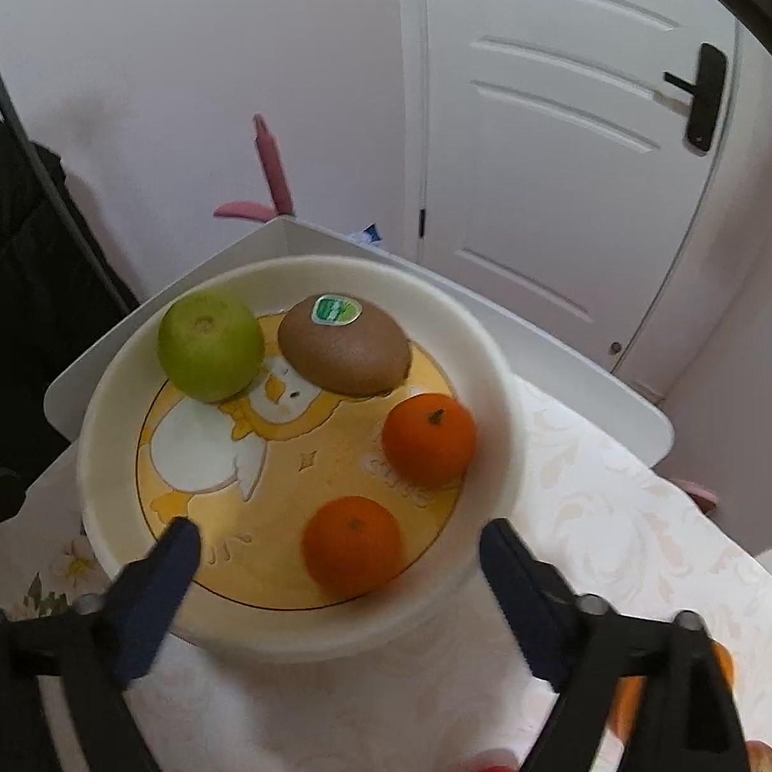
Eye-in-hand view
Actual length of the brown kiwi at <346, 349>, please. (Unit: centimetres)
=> 6.4 cm
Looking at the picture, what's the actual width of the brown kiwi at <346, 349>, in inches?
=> 1.8 in
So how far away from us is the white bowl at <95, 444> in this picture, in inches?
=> 6.2 in
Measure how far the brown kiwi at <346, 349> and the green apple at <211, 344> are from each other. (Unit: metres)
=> 0.059 m
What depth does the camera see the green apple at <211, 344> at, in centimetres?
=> 16.1 cm
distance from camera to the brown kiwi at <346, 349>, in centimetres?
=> 16.6 cm
